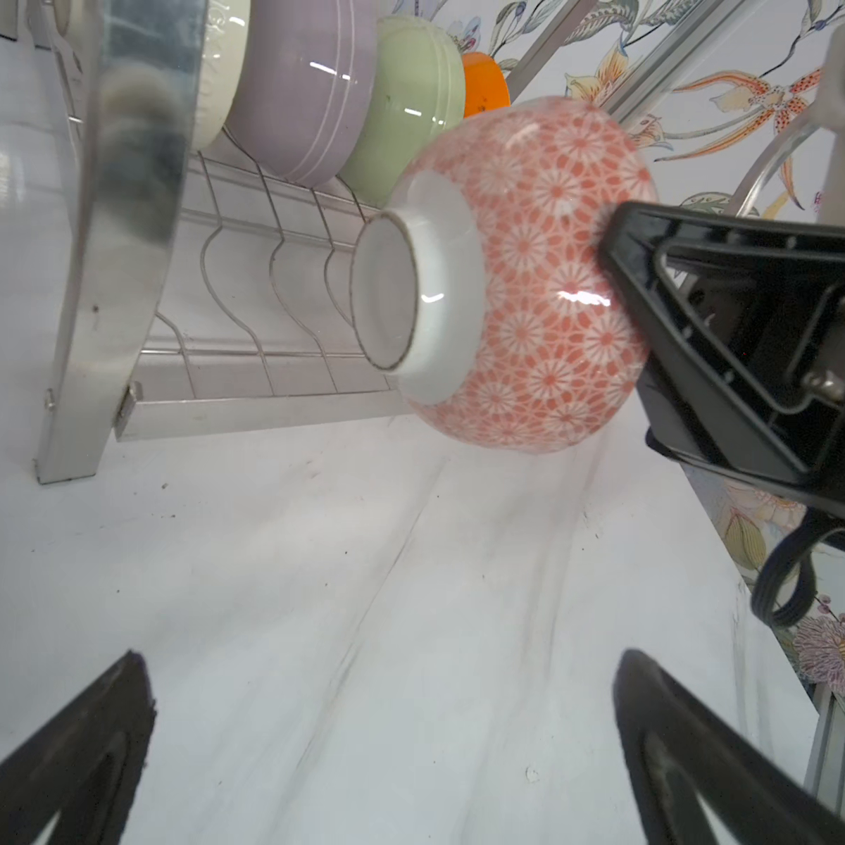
**Question:** How far in the gripper's pointing direction does the small bowl located at column 526, row 270 lie beyond the fingertips? I need it in centimetres.
**Answer:** Approx. 6.4 centimeters

**Question:** Shift the hand to face the small bowl located at column 526, row 270: how much over and up or down? I need it in centimetres.
**Answer:** 3.8 centimeters right / 6.3 centimeters up

